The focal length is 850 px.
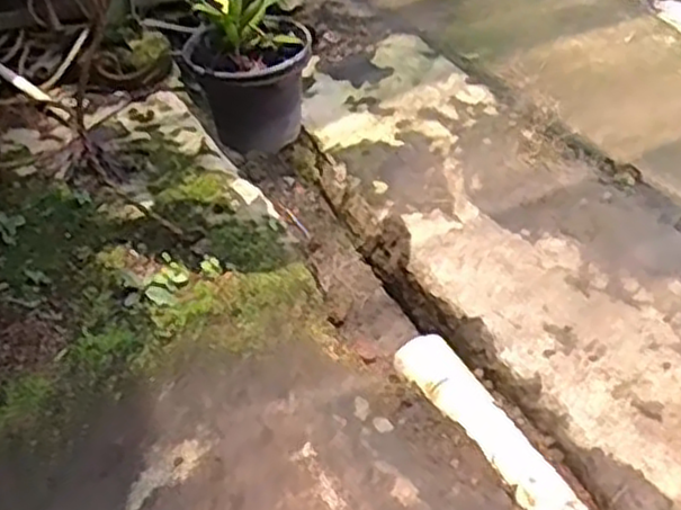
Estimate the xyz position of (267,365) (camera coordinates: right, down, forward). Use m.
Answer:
(-0.096, 0.144, 1.108)

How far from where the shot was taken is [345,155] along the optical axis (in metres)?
1.477

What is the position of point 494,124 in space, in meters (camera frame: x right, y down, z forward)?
(0.282, -0.239, 1.546)

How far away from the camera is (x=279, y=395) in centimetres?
107.0

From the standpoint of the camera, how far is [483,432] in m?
1.051

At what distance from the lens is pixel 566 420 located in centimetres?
103.0

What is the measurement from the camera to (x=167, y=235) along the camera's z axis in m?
1.324

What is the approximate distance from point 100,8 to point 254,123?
734 millimetres

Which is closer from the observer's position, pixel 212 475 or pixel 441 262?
pixel 212 475

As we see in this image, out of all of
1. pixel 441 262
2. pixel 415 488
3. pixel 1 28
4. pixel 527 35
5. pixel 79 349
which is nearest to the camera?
pixel 415 488

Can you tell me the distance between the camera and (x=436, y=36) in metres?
1.840

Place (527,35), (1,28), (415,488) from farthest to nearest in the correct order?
(527,35) > (1,28) > (415,488)

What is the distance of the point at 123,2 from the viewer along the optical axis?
1.676 metres

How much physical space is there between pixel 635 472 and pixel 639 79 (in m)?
0.960

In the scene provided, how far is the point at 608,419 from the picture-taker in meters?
1.024

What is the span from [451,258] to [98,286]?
522 millimetres

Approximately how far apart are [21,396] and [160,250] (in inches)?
11.93

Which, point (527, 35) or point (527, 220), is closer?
point (527, 220)

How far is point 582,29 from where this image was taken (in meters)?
1.861

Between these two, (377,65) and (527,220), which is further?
(377,65)

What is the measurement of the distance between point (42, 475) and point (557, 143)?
1.001 m

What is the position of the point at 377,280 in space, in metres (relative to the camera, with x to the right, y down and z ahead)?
(0.060, 0.042, 1.372)

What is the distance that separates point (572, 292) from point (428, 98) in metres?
0.580
